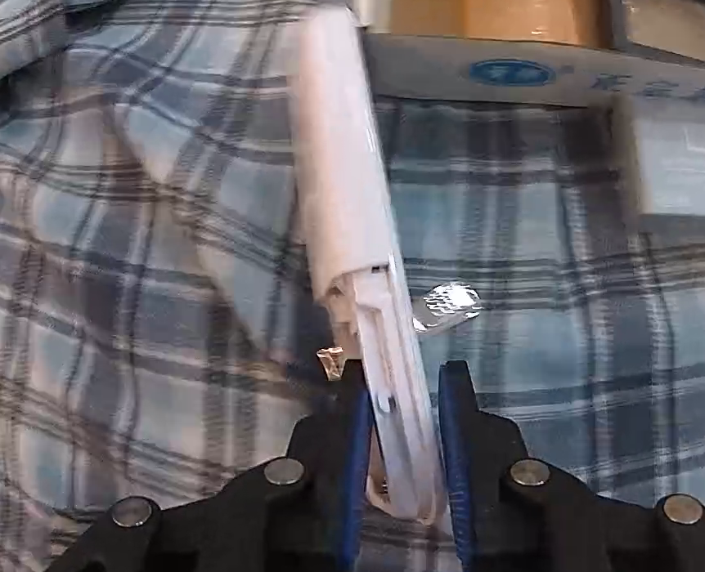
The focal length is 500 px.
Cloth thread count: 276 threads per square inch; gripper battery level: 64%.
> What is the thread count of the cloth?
276 threads per square inch
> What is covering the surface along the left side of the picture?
It is a rumpled plaid cloth in blue, grey and white.
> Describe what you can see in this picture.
A black gripper with blue-lined jaws is around a long white plastic object above a plaid cloth, with some boxes at the top right.
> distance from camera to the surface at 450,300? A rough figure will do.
About 155 mm from the camera.
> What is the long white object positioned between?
The two gripper jaws
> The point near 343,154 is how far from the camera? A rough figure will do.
I'd say 118 mm.
